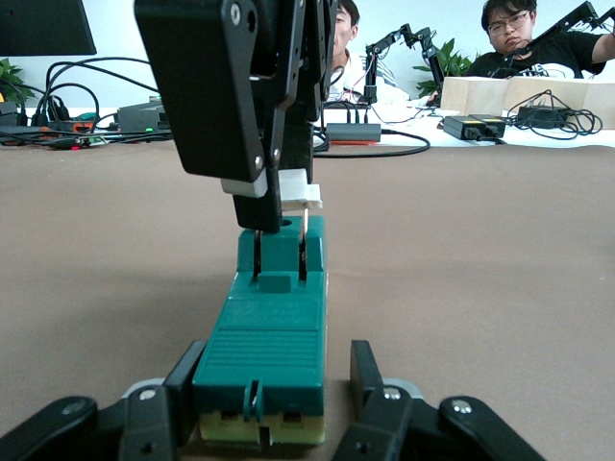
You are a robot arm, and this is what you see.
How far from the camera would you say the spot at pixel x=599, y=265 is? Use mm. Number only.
245
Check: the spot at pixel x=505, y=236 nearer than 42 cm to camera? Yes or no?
Yes.
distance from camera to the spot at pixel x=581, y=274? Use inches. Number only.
9.3
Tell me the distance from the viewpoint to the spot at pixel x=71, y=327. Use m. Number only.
0.194
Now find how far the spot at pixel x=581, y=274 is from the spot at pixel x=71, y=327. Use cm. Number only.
30.2
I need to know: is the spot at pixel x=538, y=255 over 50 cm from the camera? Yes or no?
No.
